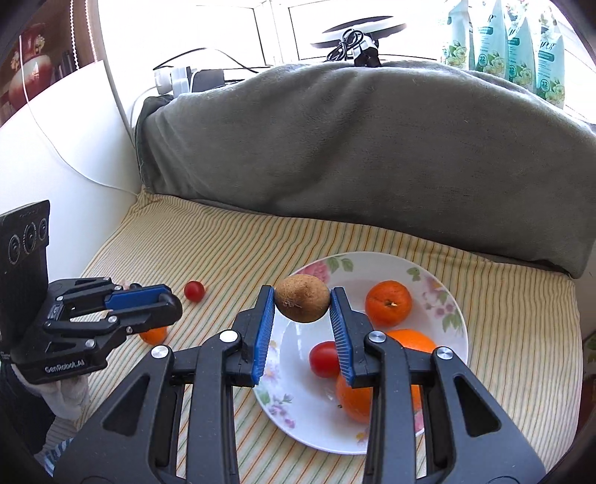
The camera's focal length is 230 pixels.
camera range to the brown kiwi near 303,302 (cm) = 10.8
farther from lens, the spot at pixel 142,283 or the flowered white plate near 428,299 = spot at pixel 142,283
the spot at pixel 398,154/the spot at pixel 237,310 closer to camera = spot at pixel 398,154
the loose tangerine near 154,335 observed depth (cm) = 19.4
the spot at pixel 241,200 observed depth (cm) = 33.9
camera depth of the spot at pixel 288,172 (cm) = 25.7
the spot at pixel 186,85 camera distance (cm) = 29.3
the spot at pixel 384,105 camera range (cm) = 16.9
